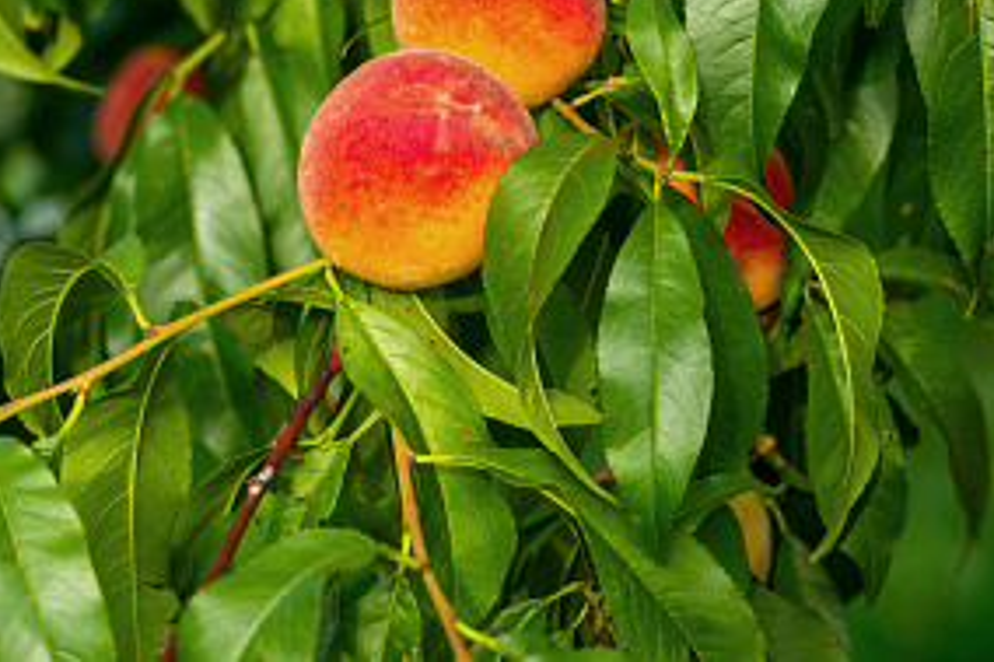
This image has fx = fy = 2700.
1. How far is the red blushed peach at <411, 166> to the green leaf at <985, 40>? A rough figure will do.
16 cm
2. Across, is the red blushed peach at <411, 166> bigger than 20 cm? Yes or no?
no
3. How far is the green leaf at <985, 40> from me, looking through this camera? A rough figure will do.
76 cm
